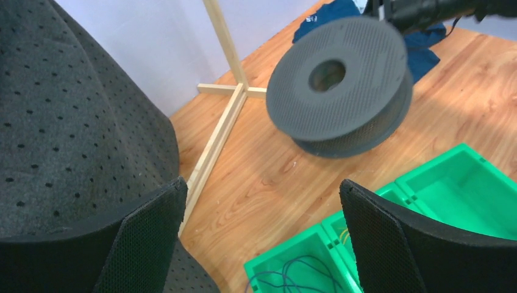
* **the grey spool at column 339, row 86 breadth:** 7.6 in
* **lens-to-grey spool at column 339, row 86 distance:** 13.5 in
